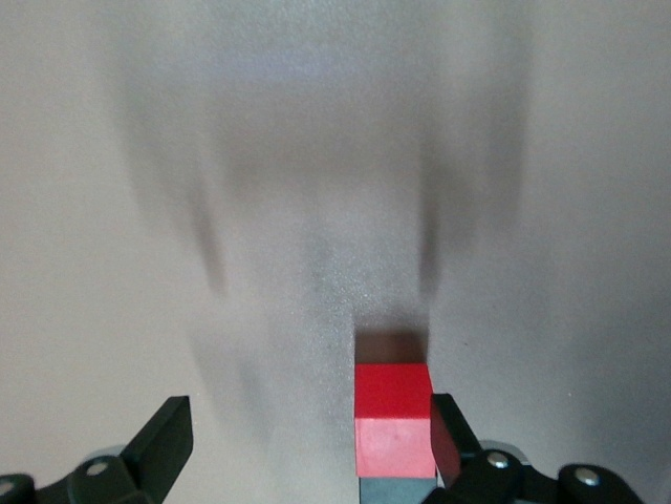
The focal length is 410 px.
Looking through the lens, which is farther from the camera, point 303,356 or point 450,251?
point 303,356

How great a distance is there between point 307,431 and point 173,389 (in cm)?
7.4

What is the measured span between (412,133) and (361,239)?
48 mm

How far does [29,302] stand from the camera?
193 mm

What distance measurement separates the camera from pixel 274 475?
0.763 ft

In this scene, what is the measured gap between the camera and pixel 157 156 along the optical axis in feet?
0.54

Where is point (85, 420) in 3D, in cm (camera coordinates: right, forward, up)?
(-13.9, 22.2, -9.2)

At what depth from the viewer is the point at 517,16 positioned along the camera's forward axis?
0.457 ft

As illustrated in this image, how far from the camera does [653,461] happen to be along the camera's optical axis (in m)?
0.22

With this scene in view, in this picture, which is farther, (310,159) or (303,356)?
(303,356)

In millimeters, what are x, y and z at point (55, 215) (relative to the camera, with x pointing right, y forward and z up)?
(-123, 175, 17)

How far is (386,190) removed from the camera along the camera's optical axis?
0.17 meters

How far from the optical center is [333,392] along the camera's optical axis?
0.21 meters

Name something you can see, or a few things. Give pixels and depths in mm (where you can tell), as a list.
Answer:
- black cube (395, 491)
- red cube (393, 429): 166 mm

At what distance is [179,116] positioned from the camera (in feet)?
0.52

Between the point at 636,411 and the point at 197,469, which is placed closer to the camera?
the point at 636,411

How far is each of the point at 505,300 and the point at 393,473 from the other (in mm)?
90

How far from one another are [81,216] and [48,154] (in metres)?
0.03
